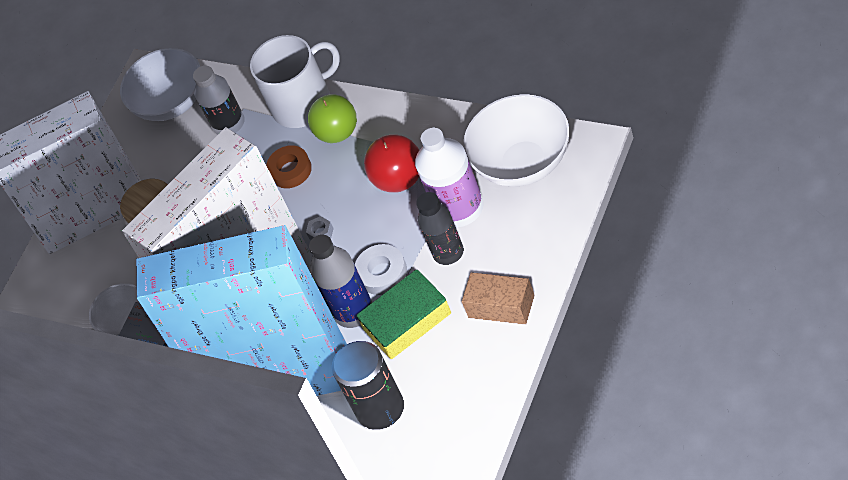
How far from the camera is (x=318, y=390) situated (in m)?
2.653

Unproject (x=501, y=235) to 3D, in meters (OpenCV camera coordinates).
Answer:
(0.105, -0.006, 2.742)

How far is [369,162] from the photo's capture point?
2.782 meters

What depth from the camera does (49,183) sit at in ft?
9.220

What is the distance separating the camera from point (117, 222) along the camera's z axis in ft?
9.573

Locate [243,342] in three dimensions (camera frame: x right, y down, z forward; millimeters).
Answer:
(-228, 129, 2545)

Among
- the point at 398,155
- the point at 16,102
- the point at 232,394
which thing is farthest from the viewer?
the point at 16,102

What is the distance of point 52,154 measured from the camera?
2772 mm

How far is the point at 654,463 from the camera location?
3.426 m

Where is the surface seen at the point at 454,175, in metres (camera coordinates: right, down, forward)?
(0.040, -0.086, 2.676)

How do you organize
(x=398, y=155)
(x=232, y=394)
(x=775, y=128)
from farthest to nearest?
(x=775, y=128), (x=398, y=155), (x=232, y=394)

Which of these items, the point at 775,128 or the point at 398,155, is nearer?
the point at 398,155

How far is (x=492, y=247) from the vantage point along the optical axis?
8.971 ft

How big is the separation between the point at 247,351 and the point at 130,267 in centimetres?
37.3

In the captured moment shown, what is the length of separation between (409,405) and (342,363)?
0.134m

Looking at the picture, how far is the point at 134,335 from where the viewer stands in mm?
2705

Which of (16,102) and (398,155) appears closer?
(398,155)

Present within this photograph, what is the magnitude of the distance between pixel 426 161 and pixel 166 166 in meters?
0.474

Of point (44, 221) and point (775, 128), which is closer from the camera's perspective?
point (44, 221)

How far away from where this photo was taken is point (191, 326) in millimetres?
2505

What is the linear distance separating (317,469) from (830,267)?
66.51 inches

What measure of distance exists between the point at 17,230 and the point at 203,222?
161.9cm

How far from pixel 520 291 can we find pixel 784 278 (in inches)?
42.06
